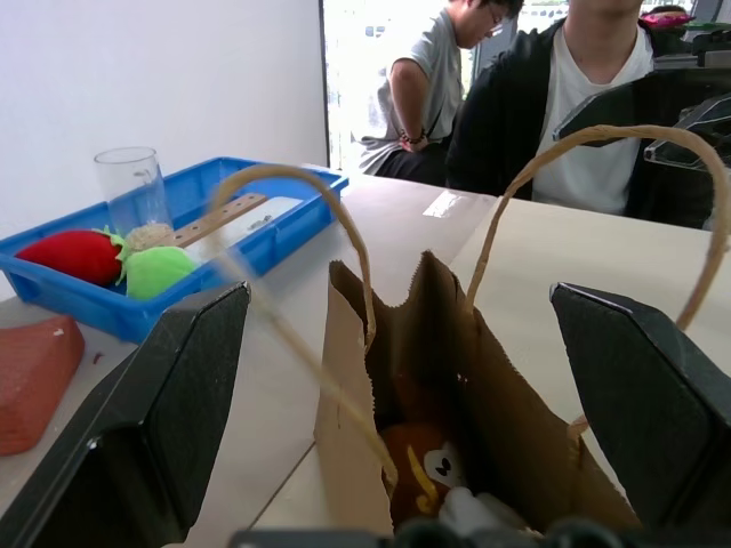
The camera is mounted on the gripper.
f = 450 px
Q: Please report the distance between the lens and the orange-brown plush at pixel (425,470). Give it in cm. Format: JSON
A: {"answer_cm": 25.7}
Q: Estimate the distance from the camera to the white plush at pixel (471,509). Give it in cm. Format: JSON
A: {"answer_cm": 23.9}
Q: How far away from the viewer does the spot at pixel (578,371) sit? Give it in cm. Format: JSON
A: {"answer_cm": 9.3}
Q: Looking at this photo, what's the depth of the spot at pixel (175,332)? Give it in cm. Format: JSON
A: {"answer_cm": 7.2}
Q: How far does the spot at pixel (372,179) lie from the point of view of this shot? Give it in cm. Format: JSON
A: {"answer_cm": 85.2}
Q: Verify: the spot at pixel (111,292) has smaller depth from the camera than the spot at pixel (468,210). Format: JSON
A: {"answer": true}
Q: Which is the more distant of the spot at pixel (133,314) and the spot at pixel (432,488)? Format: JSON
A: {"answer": "spot at pixel (133,314)"}
